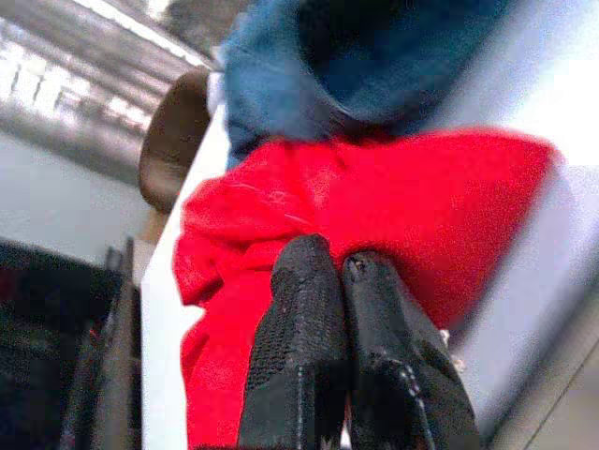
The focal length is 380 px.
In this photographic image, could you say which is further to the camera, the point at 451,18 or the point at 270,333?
the point at 451,18

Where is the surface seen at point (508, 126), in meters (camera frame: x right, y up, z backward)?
(0.099, 0.048, -0.180)

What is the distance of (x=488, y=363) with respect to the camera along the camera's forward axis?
15.3 cm

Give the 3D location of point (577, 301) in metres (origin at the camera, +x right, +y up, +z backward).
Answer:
(0.099, -0.027, -0.136)

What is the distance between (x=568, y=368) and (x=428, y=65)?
155 millimetres

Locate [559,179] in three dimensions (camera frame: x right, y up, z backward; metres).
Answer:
(0.102, 0.019, -0.149)

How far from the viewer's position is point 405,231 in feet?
0.292

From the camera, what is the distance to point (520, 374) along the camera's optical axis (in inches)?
5.66

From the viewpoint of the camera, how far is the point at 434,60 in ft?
0.659

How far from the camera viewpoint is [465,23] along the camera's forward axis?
0.195m

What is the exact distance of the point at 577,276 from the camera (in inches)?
5.38

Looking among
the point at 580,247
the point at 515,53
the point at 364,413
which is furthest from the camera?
the point at 515,53

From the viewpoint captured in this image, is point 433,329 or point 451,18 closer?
point 433,329

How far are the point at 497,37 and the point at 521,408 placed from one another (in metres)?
0.175

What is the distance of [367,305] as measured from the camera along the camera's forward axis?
0.065 m

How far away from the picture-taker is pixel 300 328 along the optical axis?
0.061 meters

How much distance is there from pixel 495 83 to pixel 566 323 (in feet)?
0.404

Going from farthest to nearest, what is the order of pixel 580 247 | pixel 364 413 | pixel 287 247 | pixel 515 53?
pixel 515 53
pixel 580 247
pixel 287 247
pixel 364 413

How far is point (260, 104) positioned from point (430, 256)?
252 millimetres

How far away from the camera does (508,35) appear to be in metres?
0.194

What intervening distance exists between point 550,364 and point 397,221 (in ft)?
0.324

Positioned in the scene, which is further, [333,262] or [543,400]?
[543,400]
